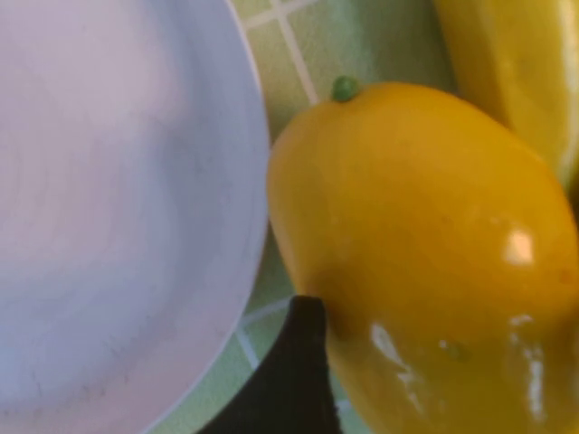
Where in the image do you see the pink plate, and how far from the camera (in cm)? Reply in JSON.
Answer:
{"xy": [109, 208], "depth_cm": 15.8}

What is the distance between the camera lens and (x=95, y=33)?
0.487 ft

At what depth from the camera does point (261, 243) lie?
0.510ft

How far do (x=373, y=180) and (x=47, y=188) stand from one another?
0.098 metres

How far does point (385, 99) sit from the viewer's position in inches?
4.42

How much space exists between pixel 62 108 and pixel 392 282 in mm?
104

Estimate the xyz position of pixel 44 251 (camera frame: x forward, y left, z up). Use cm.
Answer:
(16.0, 7.0, -0.8)

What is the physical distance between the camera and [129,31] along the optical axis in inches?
5.84

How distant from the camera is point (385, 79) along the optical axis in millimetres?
155

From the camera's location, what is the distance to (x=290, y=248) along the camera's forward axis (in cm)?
12.3

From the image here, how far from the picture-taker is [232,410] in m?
0.070

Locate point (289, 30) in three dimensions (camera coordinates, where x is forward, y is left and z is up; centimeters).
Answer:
(15.2, -0.1, 5.4)

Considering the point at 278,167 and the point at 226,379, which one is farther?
the point at 226,379

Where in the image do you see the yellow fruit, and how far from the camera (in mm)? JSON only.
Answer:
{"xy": [425, 254], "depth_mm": 103}

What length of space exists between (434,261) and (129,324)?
9.9 cm

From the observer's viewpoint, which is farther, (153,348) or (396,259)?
(153,348)

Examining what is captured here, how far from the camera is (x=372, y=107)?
11.2cm

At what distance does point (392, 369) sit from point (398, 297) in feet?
0.048
